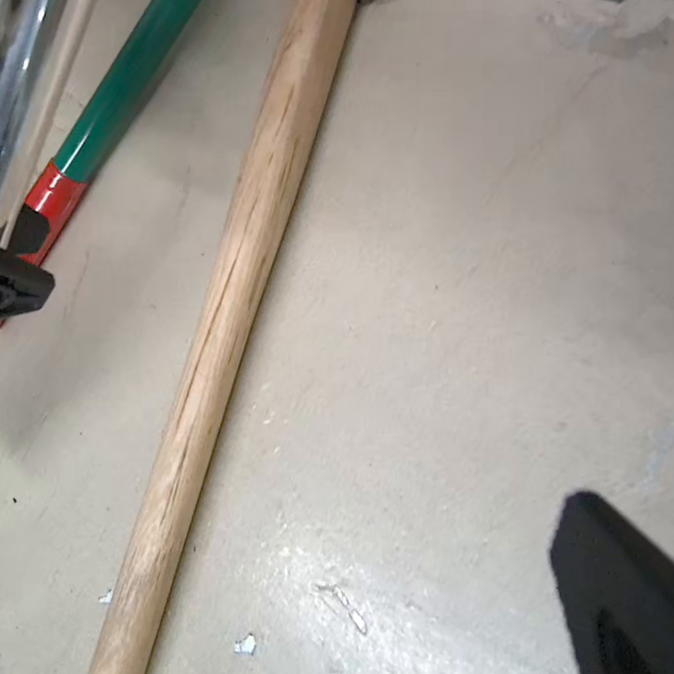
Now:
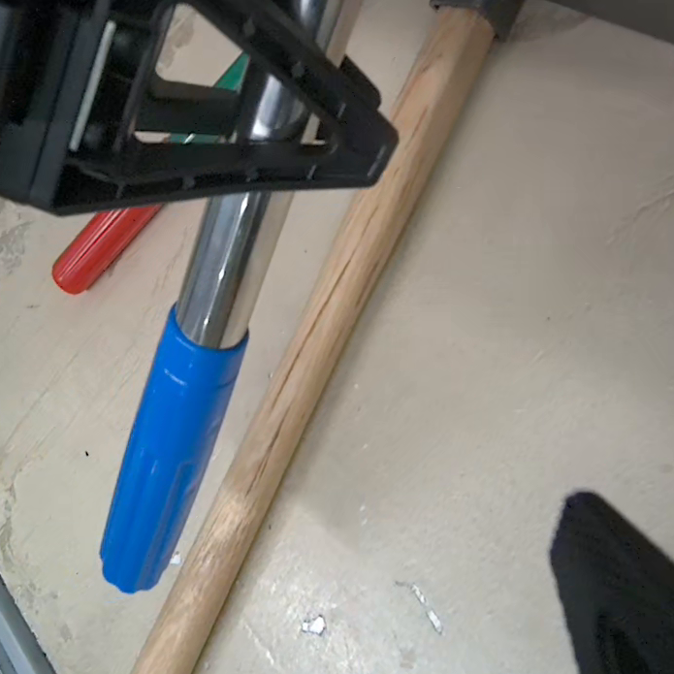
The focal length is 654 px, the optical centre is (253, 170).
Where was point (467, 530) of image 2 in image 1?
[380, 522]
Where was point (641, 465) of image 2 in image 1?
[537, 427]
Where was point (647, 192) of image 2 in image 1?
[517, 141]
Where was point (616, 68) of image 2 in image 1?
[477, 15]
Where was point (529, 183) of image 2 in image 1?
[405, 149]
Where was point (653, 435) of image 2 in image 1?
[545, 394]
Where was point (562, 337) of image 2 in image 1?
[451, 305]
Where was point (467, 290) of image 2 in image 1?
[358, 270]
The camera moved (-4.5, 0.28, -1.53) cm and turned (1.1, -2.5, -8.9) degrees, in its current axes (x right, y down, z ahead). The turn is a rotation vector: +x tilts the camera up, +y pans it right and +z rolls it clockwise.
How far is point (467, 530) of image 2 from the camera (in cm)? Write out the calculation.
Same point in image 1: (380, 522)
Lens distortion: small, but non-square pixels can throw off triangulation
Estimated depth: about 25.1 cm
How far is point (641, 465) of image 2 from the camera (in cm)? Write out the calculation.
Same point in image 1: (537, 427)
Lens distortion: small, but non-square pixels can throw off triangulation
Estimated depth: about 22.7 cm
